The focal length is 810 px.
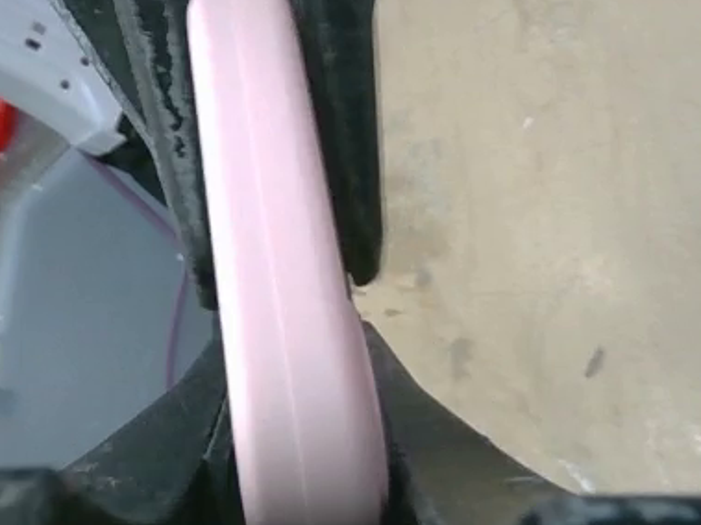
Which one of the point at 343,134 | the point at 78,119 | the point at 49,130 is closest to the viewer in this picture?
the point at 343,134

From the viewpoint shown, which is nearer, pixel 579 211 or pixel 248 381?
pixel 248 381

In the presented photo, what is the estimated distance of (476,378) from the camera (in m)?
0.414

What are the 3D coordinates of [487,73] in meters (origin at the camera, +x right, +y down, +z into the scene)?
(0.082, -0.115, 0.486)

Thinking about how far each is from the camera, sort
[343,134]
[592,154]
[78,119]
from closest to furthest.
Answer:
[343,134] < [592,154] < [78,119]

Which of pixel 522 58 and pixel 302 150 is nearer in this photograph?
pixel 302 150

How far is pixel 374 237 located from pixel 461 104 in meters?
0.410

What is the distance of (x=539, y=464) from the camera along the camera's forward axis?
0.373 meters

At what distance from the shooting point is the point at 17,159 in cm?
121.1

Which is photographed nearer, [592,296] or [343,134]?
[343,134]

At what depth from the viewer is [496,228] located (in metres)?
0.439

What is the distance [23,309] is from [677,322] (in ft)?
2.448

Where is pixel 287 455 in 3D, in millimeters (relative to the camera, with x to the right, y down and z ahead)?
(-6, 18, 75)

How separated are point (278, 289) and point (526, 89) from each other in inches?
16.02

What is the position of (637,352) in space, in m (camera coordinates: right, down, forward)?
(0.125, 0.039, 0.358)

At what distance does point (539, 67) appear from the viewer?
45.8 cm

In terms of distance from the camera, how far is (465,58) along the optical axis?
1.658 feet

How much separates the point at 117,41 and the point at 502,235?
33.1 cm

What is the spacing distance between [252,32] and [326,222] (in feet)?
0.075

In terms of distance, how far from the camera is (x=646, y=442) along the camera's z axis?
34.2cm

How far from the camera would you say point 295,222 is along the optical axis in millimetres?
82

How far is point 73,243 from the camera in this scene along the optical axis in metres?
0.852

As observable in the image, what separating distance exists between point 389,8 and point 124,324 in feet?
1.152
